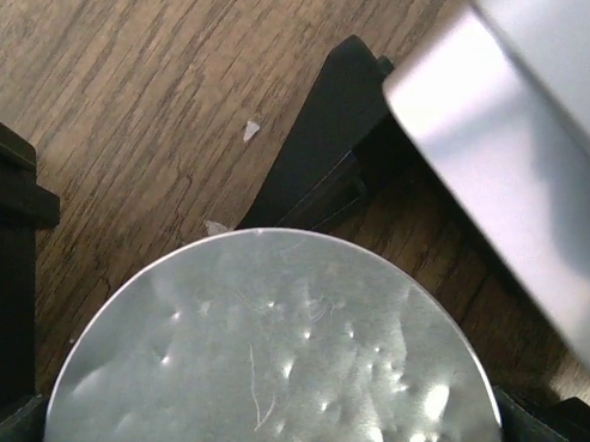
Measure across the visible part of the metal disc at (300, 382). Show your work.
Actual size ≈ 7.8 cm
Edges: (58, 382), (486, 382)
Apparent size = 486 - 58 = 428 px
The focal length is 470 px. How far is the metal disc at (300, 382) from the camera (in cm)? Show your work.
Distance from the camera = focal length * actual size / apparent size = 470 * 7.8 / 428 = 8.6 cm
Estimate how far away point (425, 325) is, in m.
0.087
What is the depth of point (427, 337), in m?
0.086
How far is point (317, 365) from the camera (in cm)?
8.6
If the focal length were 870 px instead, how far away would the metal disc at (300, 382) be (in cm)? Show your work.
Distance from the camera = focal length * actual size / apparent size = 870 * 7.8 / 428 = 15.9 cm
